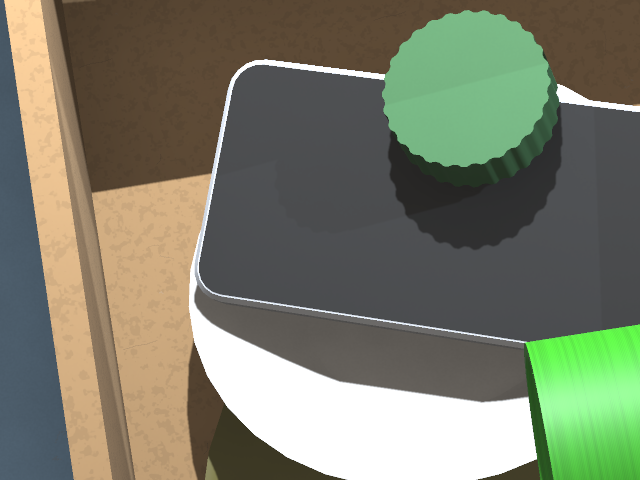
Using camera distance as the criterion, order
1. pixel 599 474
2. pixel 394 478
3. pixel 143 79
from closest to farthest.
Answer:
pixel 599 474, pixel 394 478, pixel 143 79

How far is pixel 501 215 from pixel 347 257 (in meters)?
0.048

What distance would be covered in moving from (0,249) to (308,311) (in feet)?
0.398

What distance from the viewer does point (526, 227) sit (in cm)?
76.8

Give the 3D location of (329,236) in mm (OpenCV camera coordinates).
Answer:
(3, -1, 784)

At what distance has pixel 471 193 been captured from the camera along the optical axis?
2.542ft

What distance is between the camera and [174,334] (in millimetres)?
836

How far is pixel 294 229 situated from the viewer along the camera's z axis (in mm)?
787

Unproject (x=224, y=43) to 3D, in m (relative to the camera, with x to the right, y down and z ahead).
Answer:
(-0.032, -0.065, 0.868)

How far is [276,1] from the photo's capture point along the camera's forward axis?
0.873m

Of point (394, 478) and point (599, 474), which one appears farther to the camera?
point (394, 478)

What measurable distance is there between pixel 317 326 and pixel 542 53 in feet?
0.374

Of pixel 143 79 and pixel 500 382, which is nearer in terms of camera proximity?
pixel 500 382

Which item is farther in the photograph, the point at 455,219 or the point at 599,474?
the point at 455,219

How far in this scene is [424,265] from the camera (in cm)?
77.5

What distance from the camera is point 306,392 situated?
31.02 inches

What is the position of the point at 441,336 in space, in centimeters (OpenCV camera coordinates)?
(3.6, 2.9, 77.3)

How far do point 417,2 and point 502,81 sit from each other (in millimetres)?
118

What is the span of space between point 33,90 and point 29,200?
0.570 ft

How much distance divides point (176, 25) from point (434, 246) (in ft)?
0.477

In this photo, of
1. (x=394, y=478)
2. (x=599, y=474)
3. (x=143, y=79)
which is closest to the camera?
(x=599, y=474)

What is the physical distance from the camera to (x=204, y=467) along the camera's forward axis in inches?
32.34

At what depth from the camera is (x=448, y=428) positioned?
773mm
